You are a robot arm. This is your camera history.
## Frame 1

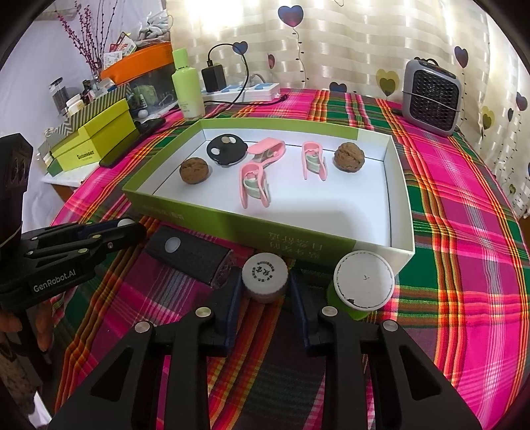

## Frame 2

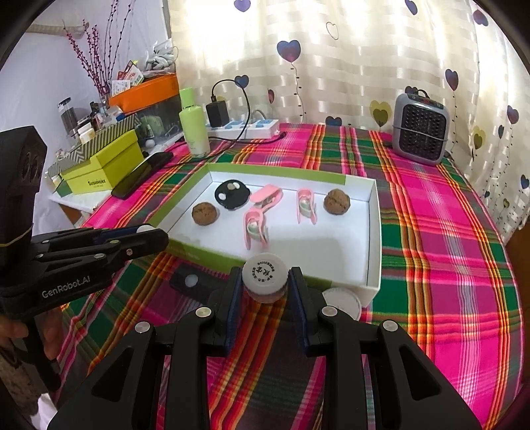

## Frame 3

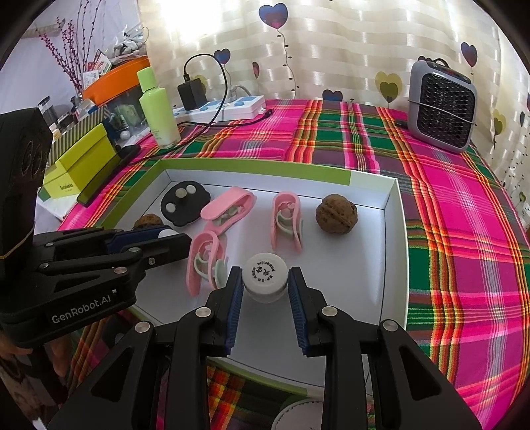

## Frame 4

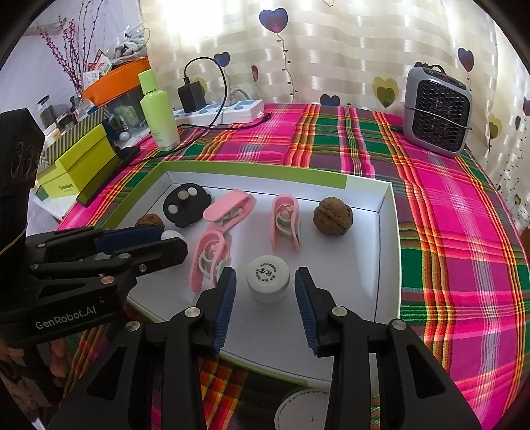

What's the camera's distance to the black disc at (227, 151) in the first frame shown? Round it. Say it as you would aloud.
eight inches
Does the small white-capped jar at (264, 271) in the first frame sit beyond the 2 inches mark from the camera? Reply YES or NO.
YES
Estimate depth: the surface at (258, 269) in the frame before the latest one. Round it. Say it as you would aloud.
five inches
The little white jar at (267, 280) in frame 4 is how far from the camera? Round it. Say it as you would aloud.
five inches
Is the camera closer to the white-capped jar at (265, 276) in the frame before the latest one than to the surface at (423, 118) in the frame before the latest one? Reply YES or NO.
YES
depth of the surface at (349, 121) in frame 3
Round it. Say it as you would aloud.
eleven inches
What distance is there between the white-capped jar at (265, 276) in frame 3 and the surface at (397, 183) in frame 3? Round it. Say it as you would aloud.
four inches
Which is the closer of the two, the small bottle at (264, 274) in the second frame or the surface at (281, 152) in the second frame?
the small bottle at (264, 274) in the second frame
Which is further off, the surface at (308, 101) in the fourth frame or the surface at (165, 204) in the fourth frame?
the surface at (308, 101) in the fourth frame
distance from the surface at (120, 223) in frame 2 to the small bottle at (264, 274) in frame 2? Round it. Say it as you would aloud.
twelve inches
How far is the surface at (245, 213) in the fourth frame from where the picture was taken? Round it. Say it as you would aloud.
seven inches
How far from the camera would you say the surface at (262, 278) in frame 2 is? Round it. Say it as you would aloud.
four inches
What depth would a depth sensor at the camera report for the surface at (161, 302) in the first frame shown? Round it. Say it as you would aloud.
five inches
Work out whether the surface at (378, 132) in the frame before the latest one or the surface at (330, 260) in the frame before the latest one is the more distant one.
the surface at (378, 132) in the frame before the latest one
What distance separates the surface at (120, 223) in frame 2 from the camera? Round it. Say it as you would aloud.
eleven inches
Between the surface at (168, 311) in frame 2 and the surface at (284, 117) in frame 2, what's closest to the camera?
the surface at (168, 311) in frame 2
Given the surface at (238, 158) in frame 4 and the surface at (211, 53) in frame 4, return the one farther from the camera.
the surface at (211, 53) in frame 4
